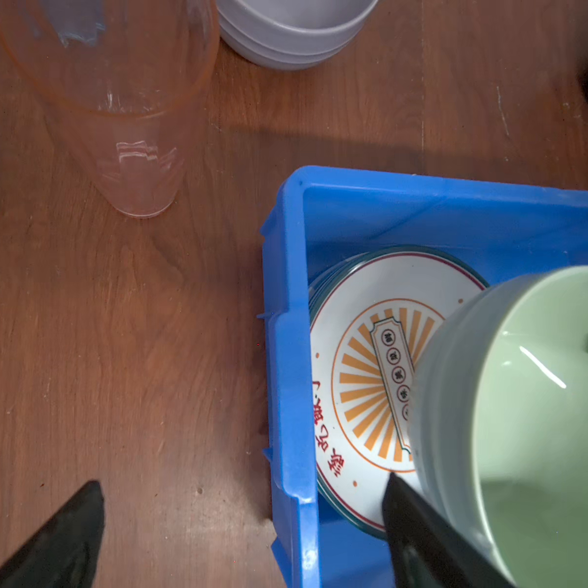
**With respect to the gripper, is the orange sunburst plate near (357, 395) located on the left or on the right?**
right

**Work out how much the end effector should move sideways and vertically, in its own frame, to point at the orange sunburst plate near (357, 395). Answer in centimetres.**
right 8.6 cm, down 7.7 cm

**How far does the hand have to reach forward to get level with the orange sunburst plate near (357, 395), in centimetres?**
about 12.9 cm

